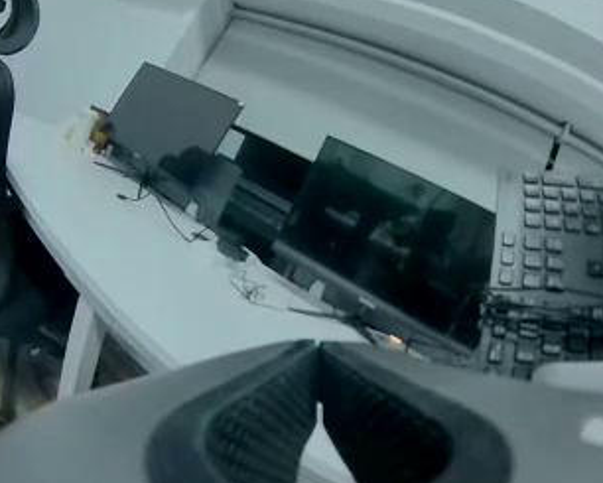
1. So how far away from us is the laptop at (172, 117) in this picture, in millimeters? No need to be exact.
1022 mm
2. Compute the depth of the spot at (479, 172) in camera coordinates. In millimeters, please. No need to be exact.
1069 mm
3. Which is at a greater distance from the camera, the spot at (136, 142) or the spot at (267, 103)?
The spot at (267, 103)
